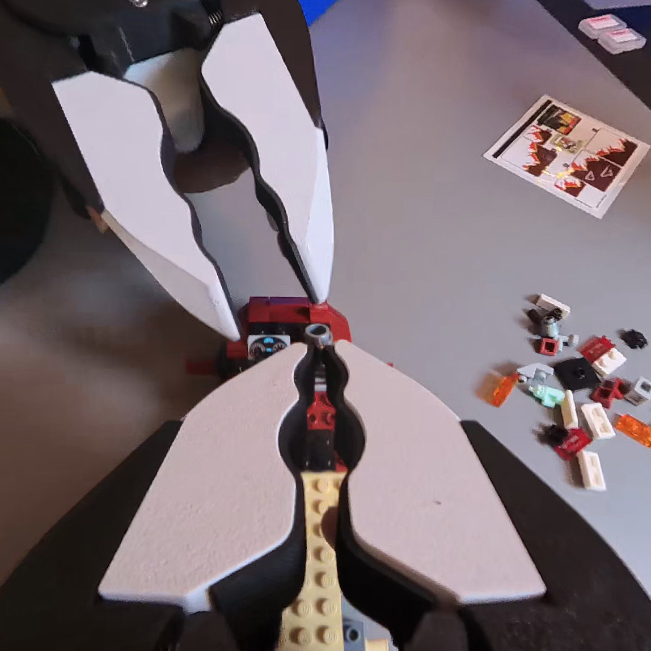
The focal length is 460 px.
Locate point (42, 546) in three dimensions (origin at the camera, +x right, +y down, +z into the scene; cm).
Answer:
(-4.3, 3.4, 6.6)

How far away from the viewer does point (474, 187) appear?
29.9cm

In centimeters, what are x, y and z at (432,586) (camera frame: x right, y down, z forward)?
(1.5, 3.7, 6.1)

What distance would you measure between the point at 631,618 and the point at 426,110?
1.125 feet

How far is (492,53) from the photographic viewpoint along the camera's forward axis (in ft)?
1.292

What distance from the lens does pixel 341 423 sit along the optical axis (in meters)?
0.099

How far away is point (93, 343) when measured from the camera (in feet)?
0.699

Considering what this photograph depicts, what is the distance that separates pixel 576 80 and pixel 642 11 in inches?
6.14

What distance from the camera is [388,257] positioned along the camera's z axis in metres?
0.259

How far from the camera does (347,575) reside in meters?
0.070

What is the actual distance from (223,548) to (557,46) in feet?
1.570

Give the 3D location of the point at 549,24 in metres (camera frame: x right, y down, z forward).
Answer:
(0.193, -0.254, 0.430)

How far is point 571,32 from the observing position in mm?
425

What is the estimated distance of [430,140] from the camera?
1.057ft

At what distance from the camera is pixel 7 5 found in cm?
15.0
